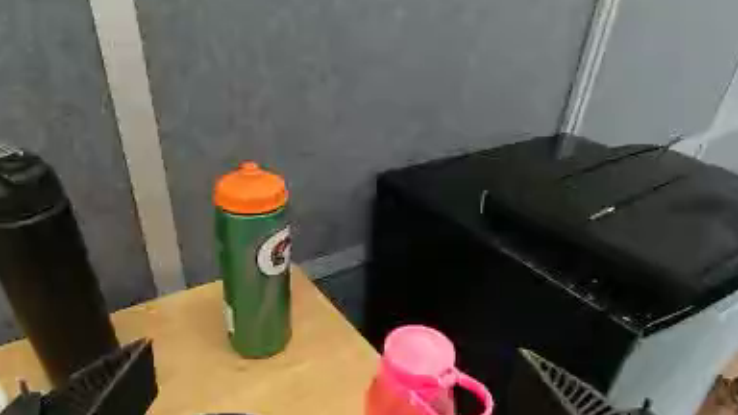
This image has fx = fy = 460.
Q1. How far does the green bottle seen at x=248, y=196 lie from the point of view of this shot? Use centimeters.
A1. Looks like 41.7 cm.

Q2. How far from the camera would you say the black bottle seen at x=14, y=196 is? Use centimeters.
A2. 35.0 cm or so.

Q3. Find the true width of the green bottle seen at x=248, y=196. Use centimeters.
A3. 6.8 cm, roughly.

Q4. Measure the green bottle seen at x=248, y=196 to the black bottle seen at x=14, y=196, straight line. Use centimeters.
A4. About 18.1 cm.

